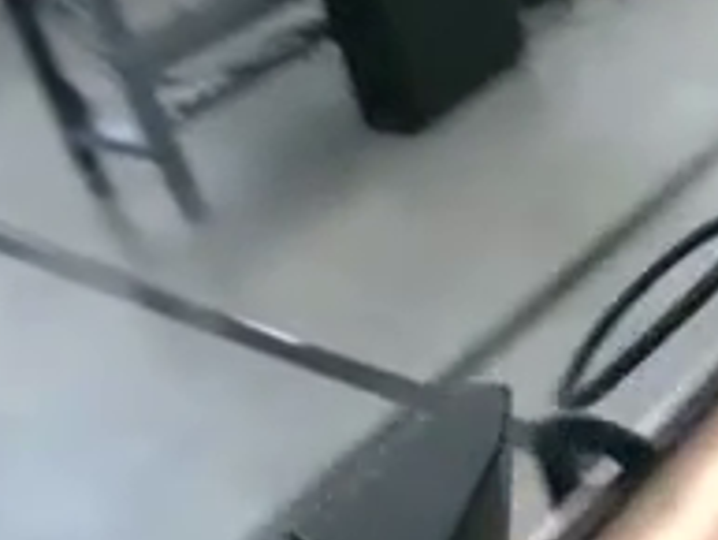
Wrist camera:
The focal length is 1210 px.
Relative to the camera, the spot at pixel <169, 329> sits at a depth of 119.8 inches.
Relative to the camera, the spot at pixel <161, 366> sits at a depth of 114.0 inches.
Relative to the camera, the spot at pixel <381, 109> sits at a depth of 141.5 inches.
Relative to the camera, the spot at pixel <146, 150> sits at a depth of 142.8 inches.
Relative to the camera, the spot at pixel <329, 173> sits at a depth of 139.7 inches.
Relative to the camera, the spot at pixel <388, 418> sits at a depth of 95.1 inches.
